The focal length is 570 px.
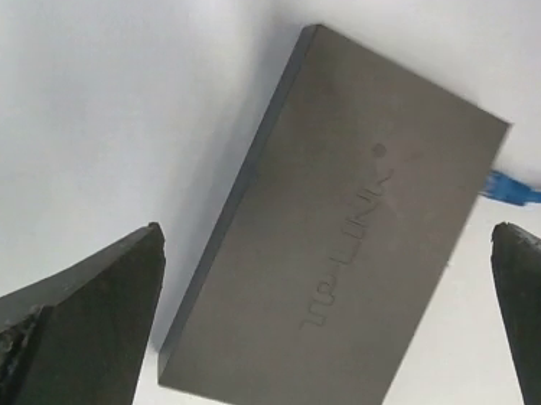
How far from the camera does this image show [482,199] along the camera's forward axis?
0.901 feet

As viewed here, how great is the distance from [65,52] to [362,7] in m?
0.124

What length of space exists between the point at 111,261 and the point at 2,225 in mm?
136

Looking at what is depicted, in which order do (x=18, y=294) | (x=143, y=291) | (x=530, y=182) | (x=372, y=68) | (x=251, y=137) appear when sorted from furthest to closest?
1. (x=530, y=182)
2. (x=251, y=137)
3. (x=372, y=68)
4. (x=143, y=291)
5. (x=18, y=294)

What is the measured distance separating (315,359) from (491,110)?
144mm

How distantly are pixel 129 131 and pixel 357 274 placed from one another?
112 mm

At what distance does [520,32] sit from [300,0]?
11.0 cm

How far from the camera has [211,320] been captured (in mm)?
235

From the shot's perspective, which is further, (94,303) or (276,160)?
(276,160)

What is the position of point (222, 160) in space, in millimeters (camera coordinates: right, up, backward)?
(-20, 18, -245)

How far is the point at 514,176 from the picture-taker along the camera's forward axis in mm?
275

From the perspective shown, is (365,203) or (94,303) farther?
(365,203)

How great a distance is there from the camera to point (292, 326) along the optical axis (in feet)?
0.796

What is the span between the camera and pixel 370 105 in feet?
0.745

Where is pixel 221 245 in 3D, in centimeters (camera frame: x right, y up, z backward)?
(-1.9, -1.7, -22.9)

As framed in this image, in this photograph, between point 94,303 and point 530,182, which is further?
point 530,182

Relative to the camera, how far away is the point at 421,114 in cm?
23.2

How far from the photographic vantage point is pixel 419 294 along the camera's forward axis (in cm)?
25.2

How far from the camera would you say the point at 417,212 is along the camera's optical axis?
24.2 cm

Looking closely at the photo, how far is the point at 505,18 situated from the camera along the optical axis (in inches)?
10.02

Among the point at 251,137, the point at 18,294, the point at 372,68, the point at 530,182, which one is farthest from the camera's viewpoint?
the point at 530,182

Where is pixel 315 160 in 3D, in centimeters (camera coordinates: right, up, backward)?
(1.8, 1.7, -22.8)

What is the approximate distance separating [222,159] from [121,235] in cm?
5.2
